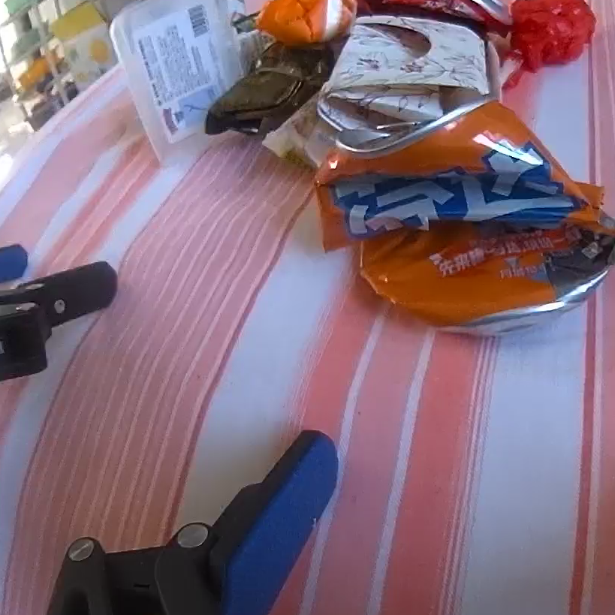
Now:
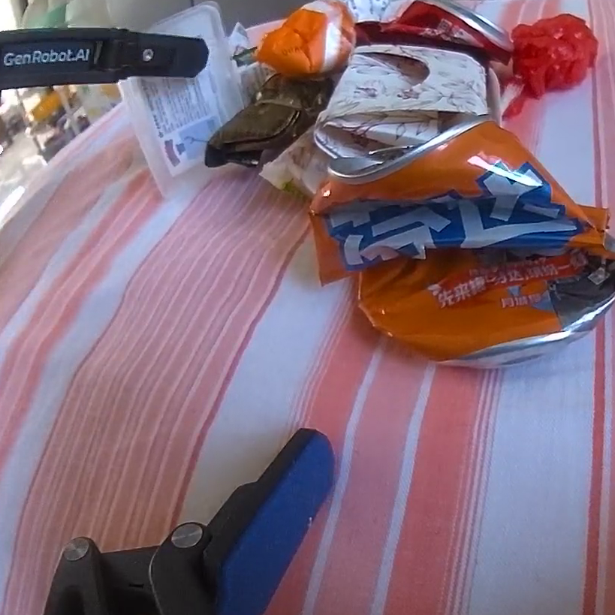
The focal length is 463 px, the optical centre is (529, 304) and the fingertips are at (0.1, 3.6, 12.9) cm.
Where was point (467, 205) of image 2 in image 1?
[470, 180]
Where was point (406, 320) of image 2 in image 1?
[408, 288]
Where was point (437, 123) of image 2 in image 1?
[438, 96]
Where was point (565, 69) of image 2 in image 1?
[563, 45]
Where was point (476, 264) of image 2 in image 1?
[476, 236]
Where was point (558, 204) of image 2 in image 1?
[557, 182]
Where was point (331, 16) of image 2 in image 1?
out of view
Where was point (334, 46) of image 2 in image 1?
[335, 15]
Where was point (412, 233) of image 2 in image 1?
[416, 206]
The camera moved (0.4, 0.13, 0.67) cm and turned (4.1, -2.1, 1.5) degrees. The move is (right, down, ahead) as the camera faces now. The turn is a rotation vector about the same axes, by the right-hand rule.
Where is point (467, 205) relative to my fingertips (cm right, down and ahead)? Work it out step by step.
Match in image 1: (470, 180)
Lens distortion: small
Without the rotation = (470, 180) rotated by (-4.1, 2.1, -1.5) degrees = (485, 217)
Parallax in x = 485 - 467 = 18 px
Pixels from centre = 485 - 529 = -44 px
Depth = (focal length * move right - pixels from centre * move ahead) / parallax = (463 * 0.4 - (-44) * 0.67) / 18 = (185.2 - (-29.48)) / 18 = 214.68 / 18 = 11.9 cm
Right of the camera = (x - centre x) * depth / focal length = (467 - 529) * 11.9 / 463 = -1.6 cm
Down from the camera = (y - centre y) * depth / focal length = (205 - 304) * 11.9 / 463 = -2.5 cm
From the fingertips = (right, down, depth) - fingertips = (-1.6, -2.5, 11.9) - (0.1, 3.6, 12.9) = (-1.7, -6.1, -1.0) cm
Between the fingers? no
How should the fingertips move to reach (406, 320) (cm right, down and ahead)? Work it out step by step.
Match in image 1: (408, 288)
Lens distortion: small
Without the rotation = (408, 288) rotated by (-4.1, 2.1, -1.5) degrees = (426, 324)
Parallax in x = 426 - 406 = 20 px
Pixels from centre = 426 - 529 = -103 px
Depth = (focal length * move right - pixels from centre * move ahead) / parallax = (463 * 0.4 - (-103) * 0.67) / 20 = (185.2 - (-69.01)) / 20 = 254.21 / 20 = 12.7 cm
Right of the camera = (x - centre x) * depth / focal length = (406 - 529) * 12.7 / 463 = -3.4 cm
Down from the camera = (y - centre y) * depth / focal length = (320 - 304) * 12.7 / 463 = 0.4 cm
From the fingertips = (right, down, depth) - fingertips = (-3.4, 0.4, 12.7) - (0.1, 3.6, 12.9) = (-3.5, -3.2, -0.2) cm
Between the fingers? no
